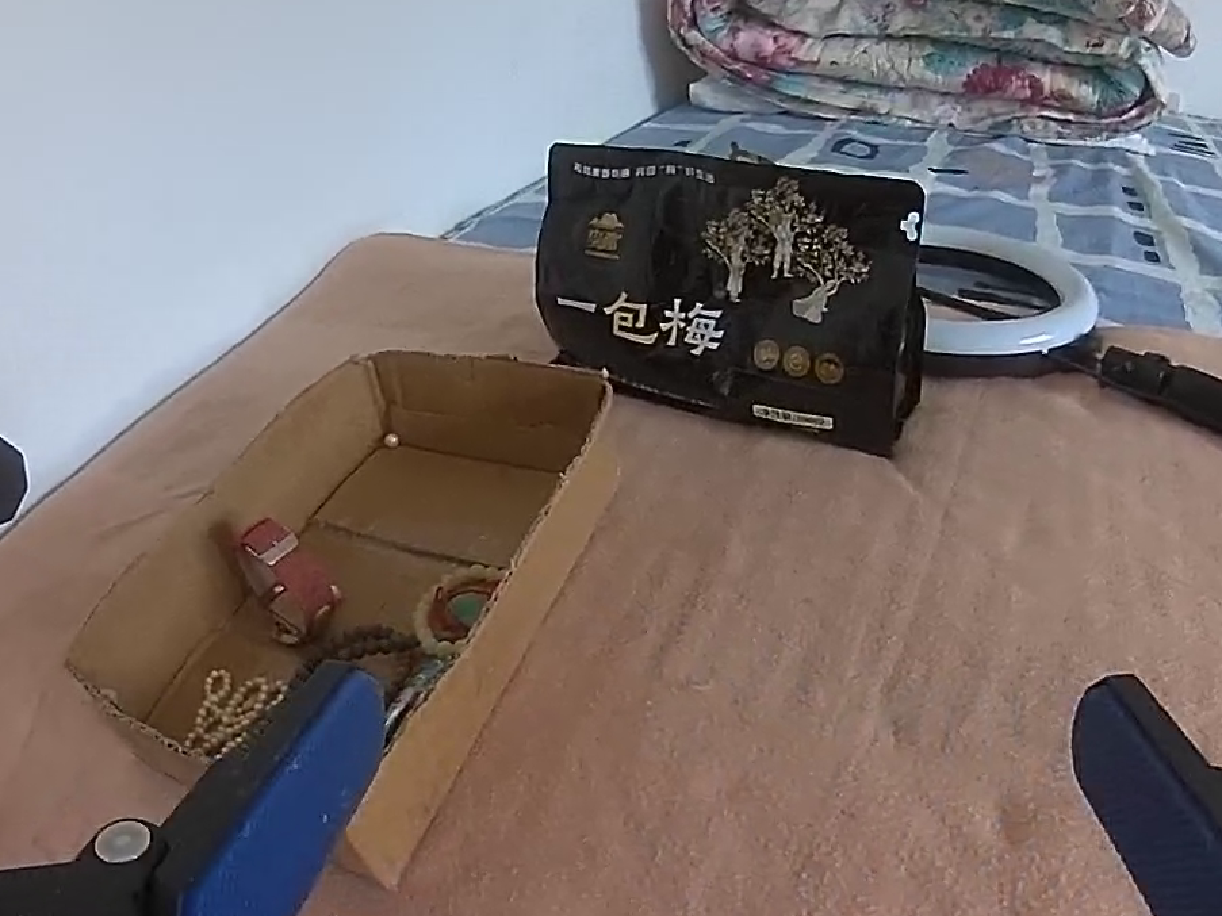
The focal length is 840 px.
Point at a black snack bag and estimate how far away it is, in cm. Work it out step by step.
Position in the image: (732, 288)
Endpoints: (717, 415), (747, 161)
Size in pixels = √((747 − 717)² + (415 − 161)²) = 256 px
Actual size ≈ 14.6 cm
Distance = focal length × actual size / size in pixels = 840 × 14.6 / 256 = 47.9 cm
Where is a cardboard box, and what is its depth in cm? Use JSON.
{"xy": [500, 471], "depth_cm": 44.7}
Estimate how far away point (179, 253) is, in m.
0.536
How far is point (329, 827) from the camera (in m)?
0.082
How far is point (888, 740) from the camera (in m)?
0.304
